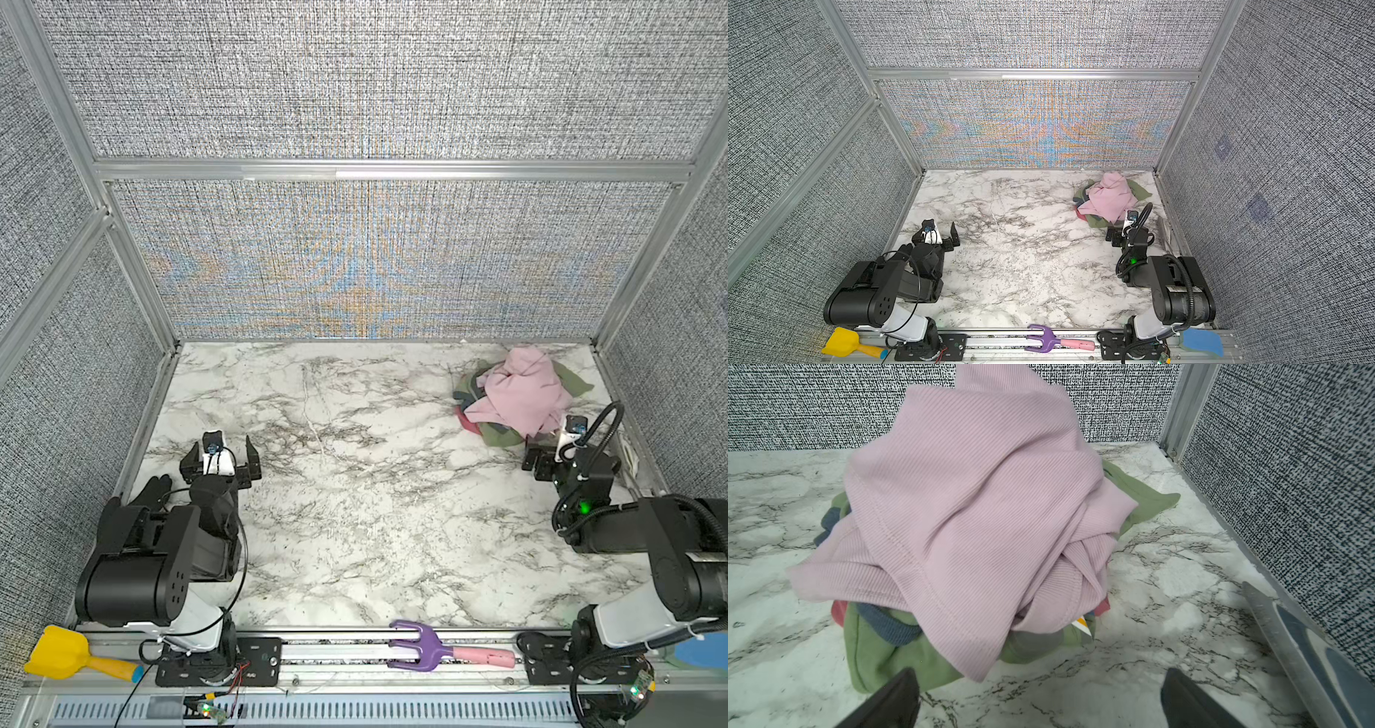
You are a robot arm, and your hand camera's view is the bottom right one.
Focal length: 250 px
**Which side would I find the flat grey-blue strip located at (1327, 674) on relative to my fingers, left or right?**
right

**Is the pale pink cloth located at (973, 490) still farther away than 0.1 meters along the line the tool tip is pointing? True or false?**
false

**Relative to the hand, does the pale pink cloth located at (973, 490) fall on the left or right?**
left

